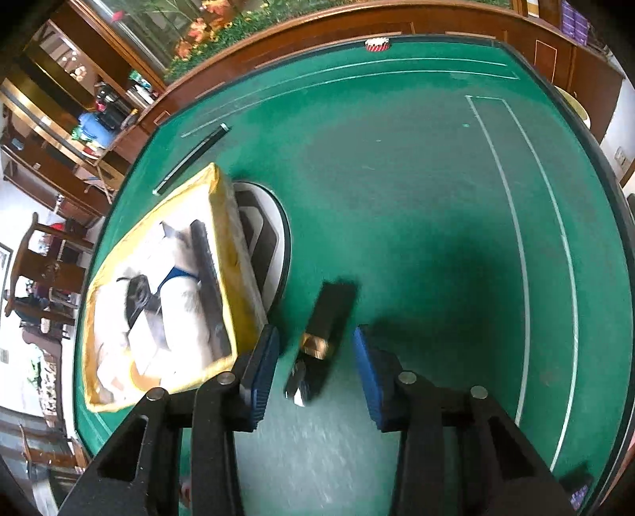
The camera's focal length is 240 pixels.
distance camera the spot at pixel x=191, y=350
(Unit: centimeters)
14.6
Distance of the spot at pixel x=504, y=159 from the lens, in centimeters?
14.0
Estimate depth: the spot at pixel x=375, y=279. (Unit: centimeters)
15.0
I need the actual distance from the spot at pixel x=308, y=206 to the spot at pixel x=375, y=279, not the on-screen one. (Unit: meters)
0.080
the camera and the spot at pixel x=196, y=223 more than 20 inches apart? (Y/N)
N
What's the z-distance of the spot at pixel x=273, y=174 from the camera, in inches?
8.6
